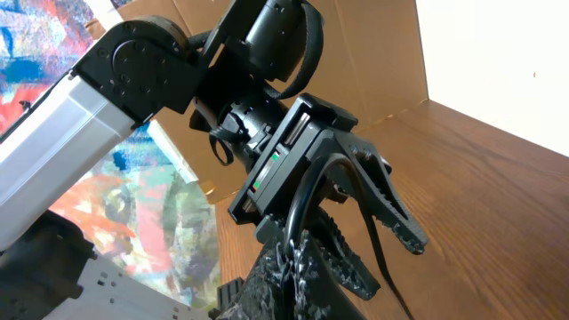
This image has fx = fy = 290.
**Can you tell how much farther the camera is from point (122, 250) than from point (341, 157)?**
approximately 856 millimetres

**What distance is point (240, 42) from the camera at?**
approximately 212 millimetres

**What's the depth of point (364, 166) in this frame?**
approximately 192 millimetres

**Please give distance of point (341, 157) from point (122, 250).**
approximately 1081 millimetres

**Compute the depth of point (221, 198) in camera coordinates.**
approximately 973 millimetres

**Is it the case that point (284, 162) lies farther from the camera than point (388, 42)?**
no

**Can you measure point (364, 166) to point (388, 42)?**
approximately 784 millimetres

